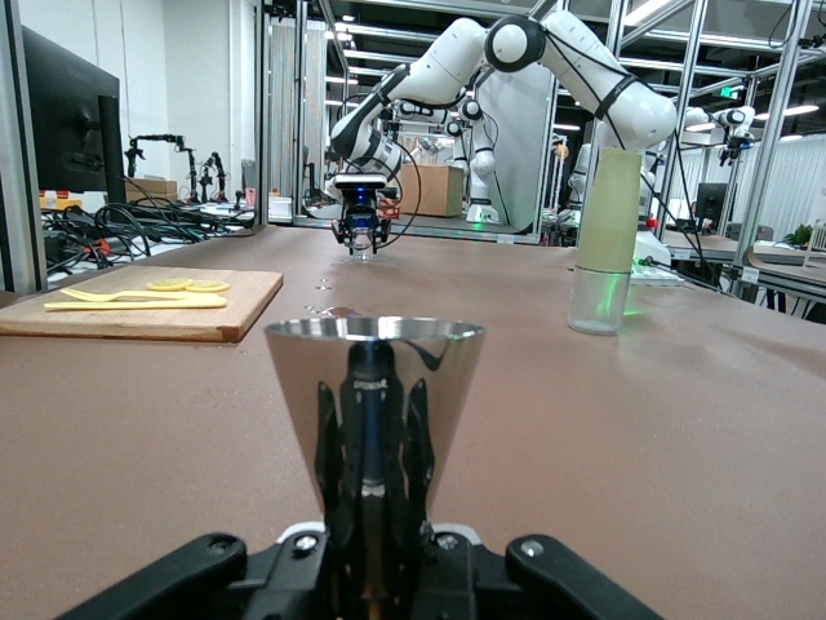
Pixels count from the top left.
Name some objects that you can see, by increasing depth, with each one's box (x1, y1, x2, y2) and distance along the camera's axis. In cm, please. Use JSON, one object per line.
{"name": "yellow plastic utensil", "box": [44, 294, 227, 310], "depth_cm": 56.7}
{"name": "wooden cutting board", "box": [0, 265, 283, 342], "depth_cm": 65.8}
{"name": "black computer monitor", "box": [23, 27, 126, 203], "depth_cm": 116.1}

